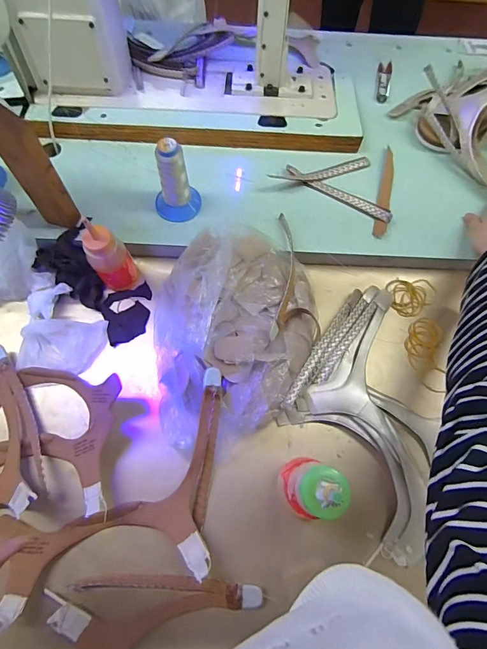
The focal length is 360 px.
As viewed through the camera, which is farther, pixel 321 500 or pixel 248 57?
pixel 248 57

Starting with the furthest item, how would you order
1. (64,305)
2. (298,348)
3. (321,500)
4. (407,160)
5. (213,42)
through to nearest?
(213,42) → (407,160) → (64,305) → (298,348) → (321,500)

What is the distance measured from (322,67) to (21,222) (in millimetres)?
587

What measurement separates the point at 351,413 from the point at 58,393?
0.379 m

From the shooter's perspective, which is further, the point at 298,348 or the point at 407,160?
the point at 407,160

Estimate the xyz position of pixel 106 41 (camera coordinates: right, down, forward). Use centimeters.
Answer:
(-20.8, -43.2, 55.6)

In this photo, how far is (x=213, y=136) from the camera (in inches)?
23.15

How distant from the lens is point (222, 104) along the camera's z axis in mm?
612

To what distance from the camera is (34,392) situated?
1.561 feet

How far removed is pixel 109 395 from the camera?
0.433 m

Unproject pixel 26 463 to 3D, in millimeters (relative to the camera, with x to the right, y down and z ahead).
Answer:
(-260, 166, 438)

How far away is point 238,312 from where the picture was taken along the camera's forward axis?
49.6 cm

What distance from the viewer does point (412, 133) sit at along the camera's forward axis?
624 mm

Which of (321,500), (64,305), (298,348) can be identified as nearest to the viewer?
(321,500)

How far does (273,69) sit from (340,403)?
547 mm

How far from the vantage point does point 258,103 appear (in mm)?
615

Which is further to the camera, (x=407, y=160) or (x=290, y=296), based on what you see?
(x=407, y=160)

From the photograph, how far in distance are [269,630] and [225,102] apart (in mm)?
741

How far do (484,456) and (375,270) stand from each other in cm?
33.2

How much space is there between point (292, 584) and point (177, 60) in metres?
0.817

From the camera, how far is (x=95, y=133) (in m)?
0.589

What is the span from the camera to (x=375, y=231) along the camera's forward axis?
0.549 meters

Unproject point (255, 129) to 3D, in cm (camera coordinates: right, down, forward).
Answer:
(2.0, -31.6, 59.0)
